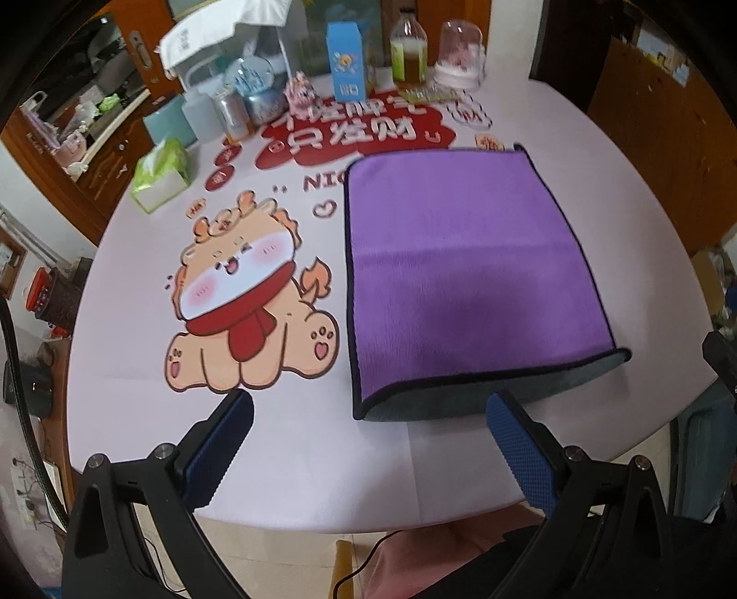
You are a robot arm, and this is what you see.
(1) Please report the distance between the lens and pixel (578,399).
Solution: 21.6 cm.
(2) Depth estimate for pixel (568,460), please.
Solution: 5.9 cm.
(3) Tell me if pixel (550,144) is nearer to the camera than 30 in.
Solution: Yep.
